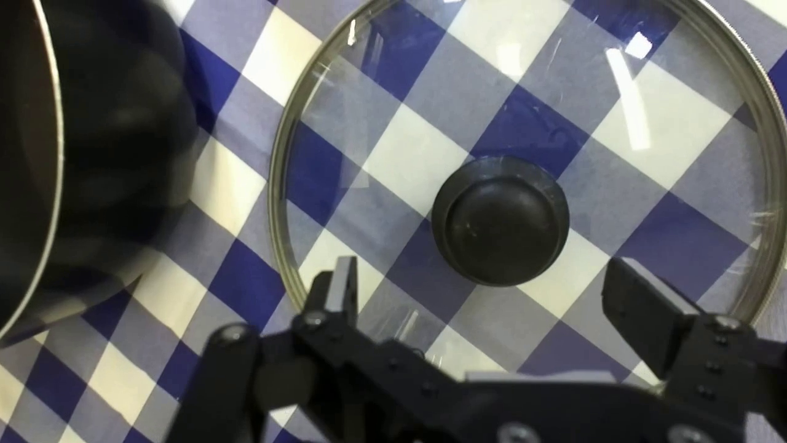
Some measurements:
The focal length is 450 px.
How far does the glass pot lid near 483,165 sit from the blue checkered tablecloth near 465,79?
About 5.3 cm.
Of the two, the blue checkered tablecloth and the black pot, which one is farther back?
The blue checkered tablecloth.
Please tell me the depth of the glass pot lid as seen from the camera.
About 20.3 cm.
